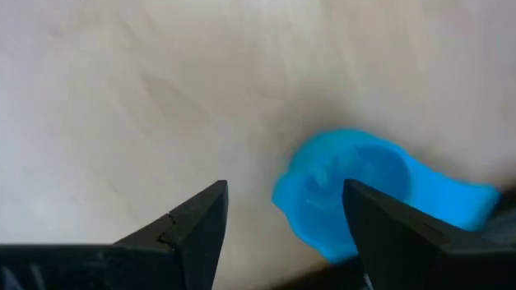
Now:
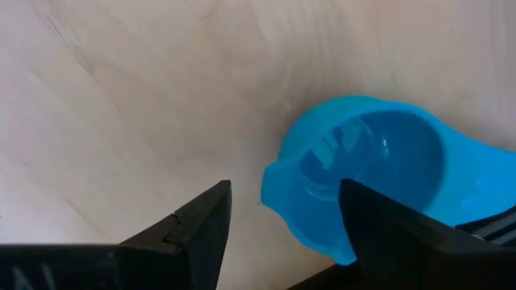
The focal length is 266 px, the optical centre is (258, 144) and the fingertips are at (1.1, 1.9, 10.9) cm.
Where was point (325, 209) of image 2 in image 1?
[319, 216]
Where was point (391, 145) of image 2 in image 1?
[374, 170]
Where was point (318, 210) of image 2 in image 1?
[313, 216]
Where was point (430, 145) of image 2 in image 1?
[401, 173]
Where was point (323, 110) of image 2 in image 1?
[329, 138]
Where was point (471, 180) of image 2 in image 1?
[429, 202]
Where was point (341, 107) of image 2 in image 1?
[343, 137]
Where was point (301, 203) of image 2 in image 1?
[304, 207]
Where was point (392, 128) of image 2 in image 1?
[375, 158]
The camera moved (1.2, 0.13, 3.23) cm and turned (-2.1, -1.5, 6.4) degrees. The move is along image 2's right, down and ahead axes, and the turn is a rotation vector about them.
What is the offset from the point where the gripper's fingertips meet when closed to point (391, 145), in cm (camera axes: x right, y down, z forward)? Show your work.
Same point in image 1: (374, 170)
Lens distortion: small
With the camera's turn undone = (374, 170) rotated by (2.1, 1.5, -6.4) degrees = (384, 147)
Shift in x = 384 − 391 = -7 px, too small to triangulate
Depth ≈ 11.7 cm
Right of the camera = (x − centre x) × depth / focal length = (391 − 258) × 11.7 / 266 = 5.8 cm
Down from the camera = (y − centre y) × depth / focal length = (145 − 144) × 11.7 / 266 = 0.0 cm
Offset = (right, down, depth) − fingertips = (5.8, 0.0, 11.7) − (1.1, 1.9, 10.9) = (4.7, -1.9, 0.8) cm
Between the fingers? maybe
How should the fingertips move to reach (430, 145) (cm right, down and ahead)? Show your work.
Same point in image 1: (401, 173)
Lens distortion: small
With the camera's turn undone = (401, 173) rotated by (2.1, 1.5, -6.4) degrees = (412, 147)
Shift in x = 412 − 430 = -18 px
Pixels from centre = 412 − 258 = 154 px
Depth = (focal length × move right − pixels from centre × move ahead) / shift = (266 × 1.2 − 154 × 3.23) / (-18) = (319.2 − 497.42) / (-18) = -178.22 / (-18) = 9.9 cm
Right of the camera = (x − centre x) × depth / focal length = (430 − 258) × 9.9 / 266 = 6.4 cm
Down from the camera = (y − centre y) × depth / focal length = (145 − 144) × 9.9 / 266 = 0.0 cm
Offset = (right, down, depth) − fingertips = (6.4, 0.0, 9.9) − (1.1, 1.9, 10.9) = (5.3, -1.9, -1.0) cm
Between the fingers? no
